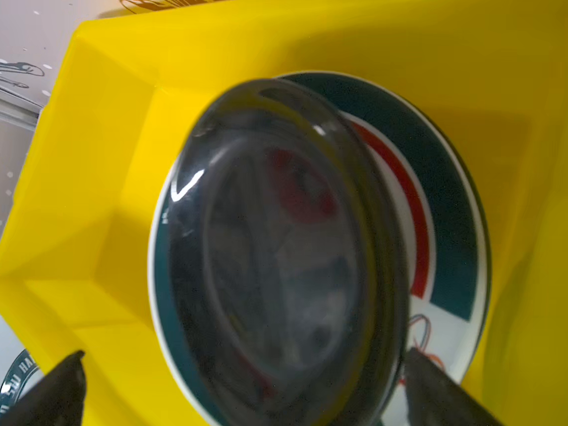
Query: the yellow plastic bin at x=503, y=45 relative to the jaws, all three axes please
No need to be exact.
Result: right 4 inches / up 3 inches / forward 3 inches
